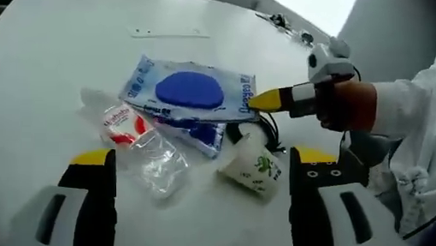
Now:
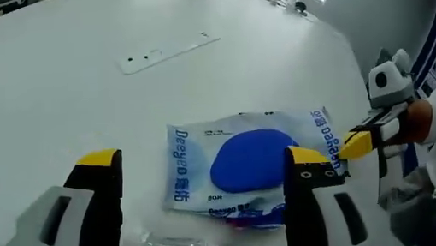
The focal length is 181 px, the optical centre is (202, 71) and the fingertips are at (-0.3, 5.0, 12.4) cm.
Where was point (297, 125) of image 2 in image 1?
[226, 78]
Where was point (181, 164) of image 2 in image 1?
[141, 77]
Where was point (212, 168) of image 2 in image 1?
[158, 84]
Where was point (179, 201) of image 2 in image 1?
[130, 96]
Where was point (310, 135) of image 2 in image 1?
[234, 86]
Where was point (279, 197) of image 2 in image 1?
[192, 114]
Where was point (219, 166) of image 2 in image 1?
[162, 85]
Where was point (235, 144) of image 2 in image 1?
[179, 76]
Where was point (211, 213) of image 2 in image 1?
[145, 108]
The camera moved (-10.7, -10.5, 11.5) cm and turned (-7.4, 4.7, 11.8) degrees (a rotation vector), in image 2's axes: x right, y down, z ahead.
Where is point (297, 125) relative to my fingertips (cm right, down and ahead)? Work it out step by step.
Match in image 1: (226, 78)
Lens distortion: too large to triangulate
Depth by eye ≈ 20.8 cm
Right of the camera ≈ 12.5 cm
Down from the camera ≈ 7.2 cm
Offset = (right, down, depth) - fingertips = (12.5, 7.2, 20.8) - (-0.3, 5.0, 12.4) = (12.8, 2.2, 8.4) cm
If I closed now, would that point be between the fingertips? no
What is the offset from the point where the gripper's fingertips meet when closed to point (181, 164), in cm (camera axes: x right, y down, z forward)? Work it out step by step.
Match in image 1: (141, 77)
Lens distortion: too large to triangulate
Depth by eye ≈ 17.7 cm
Right of the camera ≈ -2.3 cm
Down from the camera ≈ 10.2 cm
Offset = (right, down, depth) - fingertips = (-2.3, 10.2, 17.7) - (-0.3, 5.0, 12.4) = (-2.0, 5.2, 5.3) cm
If I closed now, would that point be between the fingertips? no
